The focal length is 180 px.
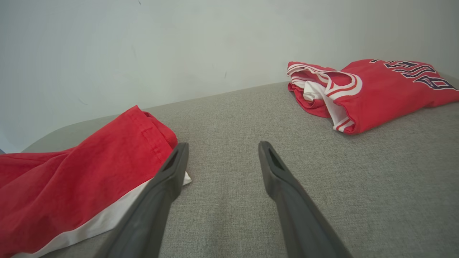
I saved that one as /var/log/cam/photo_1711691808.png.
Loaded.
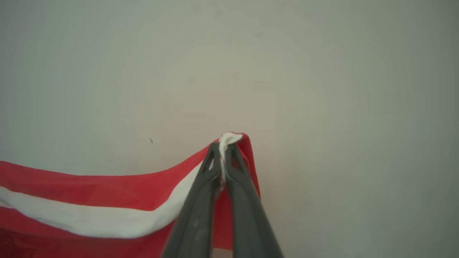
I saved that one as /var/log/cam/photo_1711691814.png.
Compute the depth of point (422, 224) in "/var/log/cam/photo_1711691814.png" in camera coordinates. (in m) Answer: 0.180
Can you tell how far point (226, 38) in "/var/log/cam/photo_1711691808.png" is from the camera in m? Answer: 0.465
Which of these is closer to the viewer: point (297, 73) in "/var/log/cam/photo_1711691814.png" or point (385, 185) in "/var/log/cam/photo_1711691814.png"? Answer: point (385, 185) in "/var/log/cam/photo_1711691814.png"
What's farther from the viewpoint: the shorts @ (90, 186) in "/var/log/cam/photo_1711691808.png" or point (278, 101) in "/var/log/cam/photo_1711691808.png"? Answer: point (278, 101) in "/var/log/cam/photo_1711691808.png"
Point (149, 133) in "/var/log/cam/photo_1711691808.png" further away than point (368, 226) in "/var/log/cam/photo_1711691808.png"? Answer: Yes.
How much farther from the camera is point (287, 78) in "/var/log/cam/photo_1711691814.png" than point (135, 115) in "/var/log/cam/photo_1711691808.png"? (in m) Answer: 0.075
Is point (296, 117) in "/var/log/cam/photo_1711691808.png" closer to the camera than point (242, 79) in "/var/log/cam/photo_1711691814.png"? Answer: Yes.
